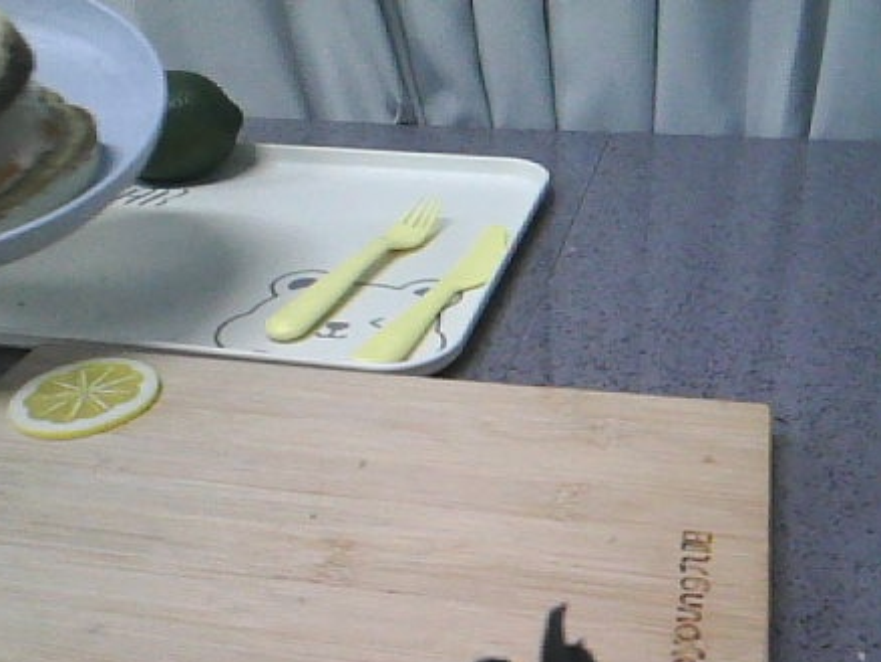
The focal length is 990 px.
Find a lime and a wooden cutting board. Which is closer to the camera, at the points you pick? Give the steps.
Lime: pixel (204, 119), depth ~ 62.7 cm
Wooden cutting board: pixel (182, 638), depth ~ 30.7 cm
Comparison: 30.7 < 62.7
Closer: wooden cutting board
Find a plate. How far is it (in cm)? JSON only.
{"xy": [95, 59], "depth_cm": 47.9}
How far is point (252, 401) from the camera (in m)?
0.414
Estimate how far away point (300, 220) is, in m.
0.599
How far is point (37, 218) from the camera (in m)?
0.405
